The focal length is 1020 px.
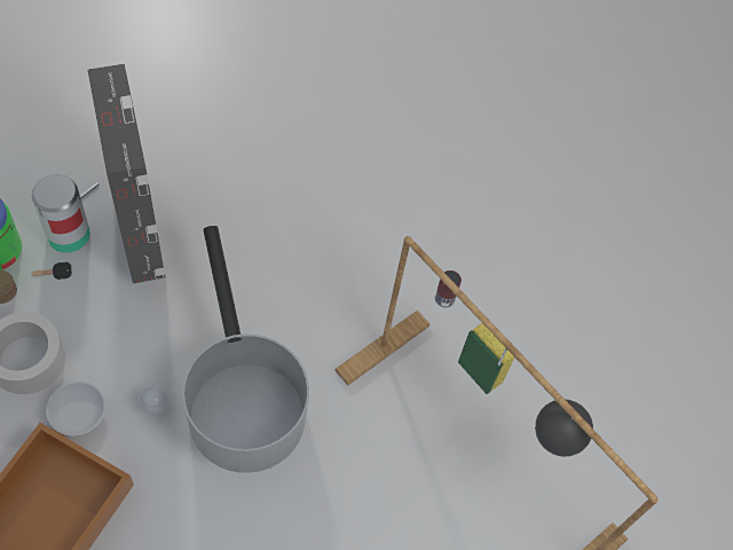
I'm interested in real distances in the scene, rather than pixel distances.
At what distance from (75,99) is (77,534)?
73.8cm

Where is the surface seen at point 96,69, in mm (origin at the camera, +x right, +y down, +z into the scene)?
(-364, -277, 1375)

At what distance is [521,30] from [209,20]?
565 millimetres

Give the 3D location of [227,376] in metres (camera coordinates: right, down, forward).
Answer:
(-0.202, 0.147, 1.480)

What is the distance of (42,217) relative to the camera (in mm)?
1478

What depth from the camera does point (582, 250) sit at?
64.66 inches

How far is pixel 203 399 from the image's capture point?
4.788ft

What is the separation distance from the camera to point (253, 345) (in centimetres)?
143.8

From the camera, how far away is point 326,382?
1.493 meters

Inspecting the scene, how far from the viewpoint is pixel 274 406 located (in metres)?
1.463

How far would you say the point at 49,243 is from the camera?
5.086 feet

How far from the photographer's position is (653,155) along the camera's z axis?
5.738 feet

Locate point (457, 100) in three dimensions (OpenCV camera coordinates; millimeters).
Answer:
(158, -302, 1773)

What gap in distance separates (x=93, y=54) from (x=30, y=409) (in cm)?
65.4

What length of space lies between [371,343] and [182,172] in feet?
1.401

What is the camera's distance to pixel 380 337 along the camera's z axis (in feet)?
4.995
